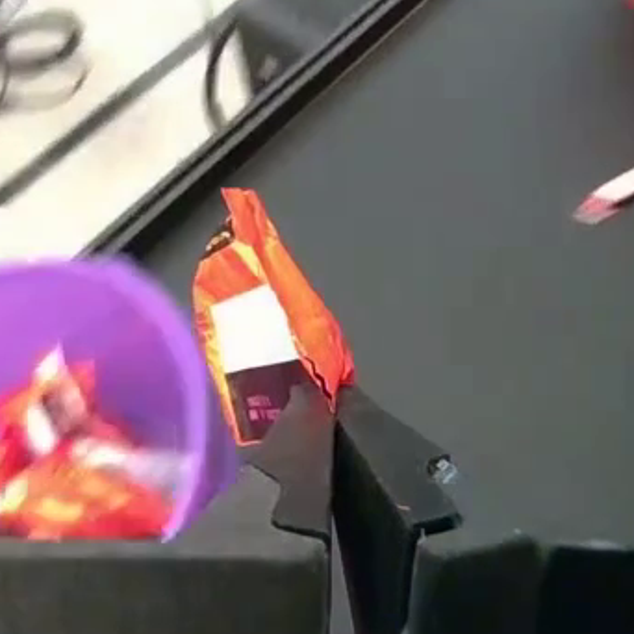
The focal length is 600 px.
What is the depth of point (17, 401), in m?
0.262
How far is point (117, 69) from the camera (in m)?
1.837
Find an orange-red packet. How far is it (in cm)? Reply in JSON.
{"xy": [267, 325], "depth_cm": 11.6}
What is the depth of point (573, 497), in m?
0.265
